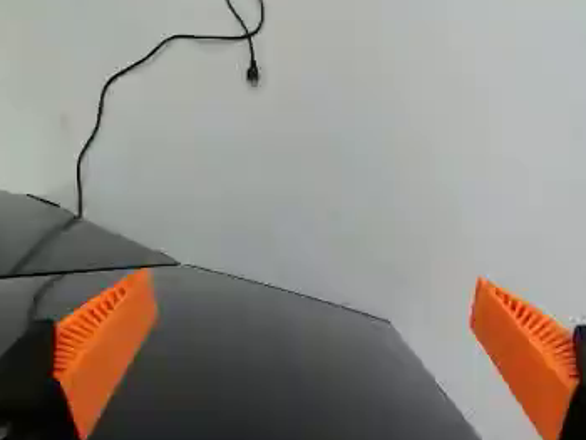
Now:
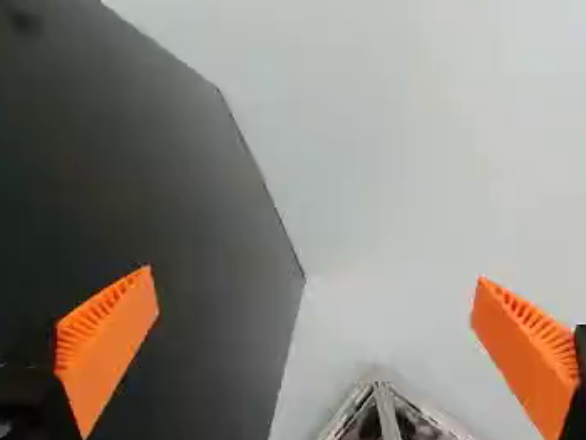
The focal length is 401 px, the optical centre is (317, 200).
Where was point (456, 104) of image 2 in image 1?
[427, 262]
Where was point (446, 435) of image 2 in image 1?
out of view
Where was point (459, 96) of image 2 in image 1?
[429, 254]
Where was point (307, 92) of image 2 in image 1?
[281, 264]
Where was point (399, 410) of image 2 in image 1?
out of view
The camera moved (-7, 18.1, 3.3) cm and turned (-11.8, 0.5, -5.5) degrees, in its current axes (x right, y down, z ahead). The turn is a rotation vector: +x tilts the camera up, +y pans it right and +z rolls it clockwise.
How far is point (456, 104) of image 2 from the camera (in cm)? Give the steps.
Same point in image 1: (427, 262)
Lens distortion: small
Without the rotation = (427, 262) rotated by (11.8, -0.5, 5.5) degrees = (419, 189)
Parallax in y = 189 - 104 = 85 px
Pixels from centre = 189 - 200 = -11 px
Depth = (focal length * move down - pixels from centre * move ahead) / parallax = (401 * 18.1 - (-11) * 3.3) / 85 = (7258.1 - (-36.3)) / 85 = 7294.4 / 85 = 85.8 cm
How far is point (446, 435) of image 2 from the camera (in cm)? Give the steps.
Same point in image 1: out of view, so can't triangulate
Depth: about 82.0 cm
